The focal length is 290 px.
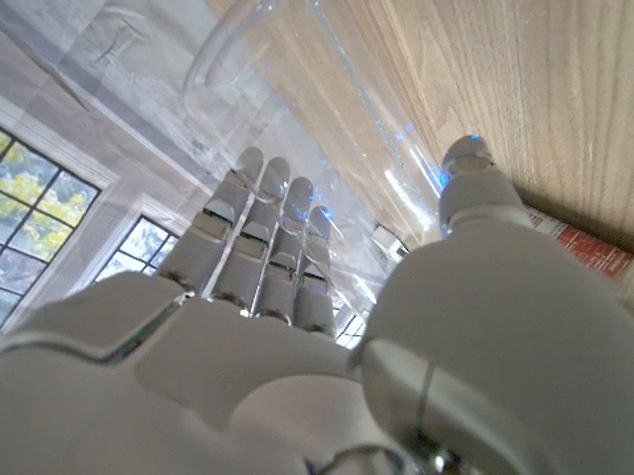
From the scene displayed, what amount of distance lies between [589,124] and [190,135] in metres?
0.471

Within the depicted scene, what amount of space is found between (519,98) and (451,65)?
48mm

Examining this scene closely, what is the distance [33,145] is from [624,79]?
0.557 metres

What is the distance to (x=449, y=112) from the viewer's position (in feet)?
0.843

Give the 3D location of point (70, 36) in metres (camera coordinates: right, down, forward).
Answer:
(-0.306, -0.230, 0.347)

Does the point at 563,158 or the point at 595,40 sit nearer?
the point at 595,40

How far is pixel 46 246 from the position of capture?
41.0 centimetres

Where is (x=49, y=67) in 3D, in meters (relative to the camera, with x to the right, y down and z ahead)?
(-0.332, -0.194, 0.344)

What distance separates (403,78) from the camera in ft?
0.855

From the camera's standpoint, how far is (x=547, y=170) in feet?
0.770

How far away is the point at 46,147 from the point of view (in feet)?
1.207

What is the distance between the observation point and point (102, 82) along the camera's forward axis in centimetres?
37.9

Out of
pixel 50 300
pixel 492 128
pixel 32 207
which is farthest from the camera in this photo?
pixel 50 300

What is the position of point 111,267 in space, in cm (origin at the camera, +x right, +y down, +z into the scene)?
(-35.3, 4.7, 47.4)

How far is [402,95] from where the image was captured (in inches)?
11.11

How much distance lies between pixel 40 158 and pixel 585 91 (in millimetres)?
550

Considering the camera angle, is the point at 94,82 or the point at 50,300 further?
the point at 50,300

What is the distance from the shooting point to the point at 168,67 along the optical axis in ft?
1.379

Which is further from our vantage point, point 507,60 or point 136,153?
point 136,153

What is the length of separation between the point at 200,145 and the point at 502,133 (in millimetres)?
425

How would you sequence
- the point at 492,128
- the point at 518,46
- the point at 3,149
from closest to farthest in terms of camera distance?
the point at 518,46 < the point at 492,128 < the point at 3,149

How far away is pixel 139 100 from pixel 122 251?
226mm

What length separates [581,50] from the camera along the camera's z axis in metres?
0.154
